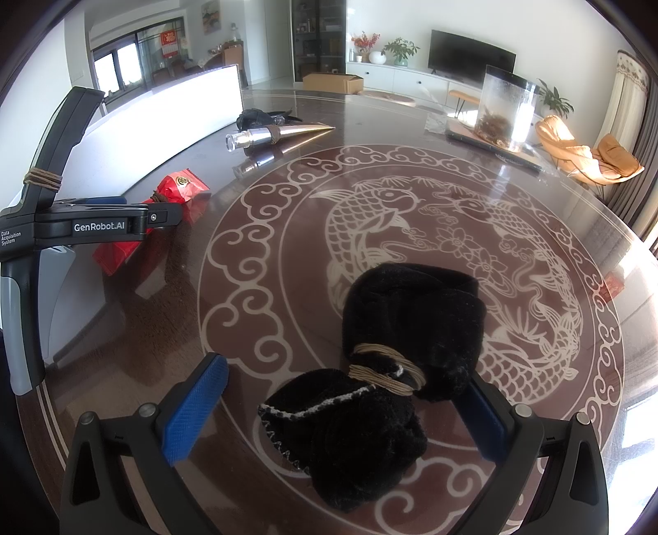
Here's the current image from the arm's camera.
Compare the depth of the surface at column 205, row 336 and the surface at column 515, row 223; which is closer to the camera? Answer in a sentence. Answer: In the comparison between the surface at column 205, row 336 and the surface at column 515, row 223, the closer to the camera is the surface at column 205, row 336.
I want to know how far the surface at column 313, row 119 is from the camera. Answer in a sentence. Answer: In camera coordinates, the surface at column 313, row 119 has a depth of 12.5 in.
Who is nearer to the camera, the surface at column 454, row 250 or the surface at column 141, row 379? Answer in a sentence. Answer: Between the surface at column 454, row 250 and the surface at column 141, row 379, the one closer to the camera is the surface at column 141, row 379.
